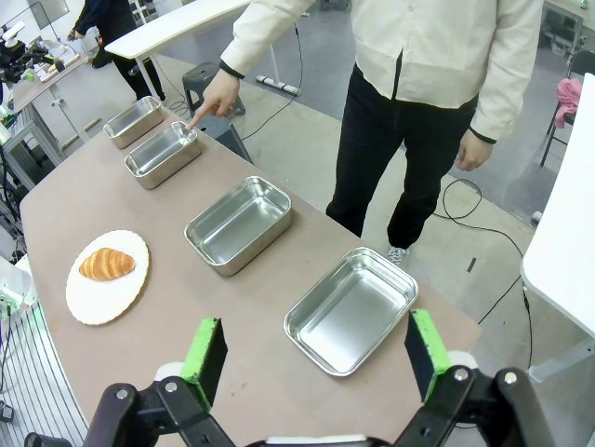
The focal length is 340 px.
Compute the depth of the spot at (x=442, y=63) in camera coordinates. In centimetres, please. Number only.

55.9

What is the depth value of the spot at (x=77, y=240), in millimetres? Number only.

704

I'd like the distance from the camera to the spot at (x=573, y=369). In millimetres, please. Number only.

1025

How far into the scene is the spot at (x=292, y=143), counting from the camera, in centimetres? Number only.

217.8

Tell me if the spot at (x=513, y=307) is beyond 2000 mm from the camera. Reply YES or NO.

NO.

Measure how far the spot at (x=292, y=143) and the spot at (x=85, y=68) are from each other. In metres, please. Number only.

3.834

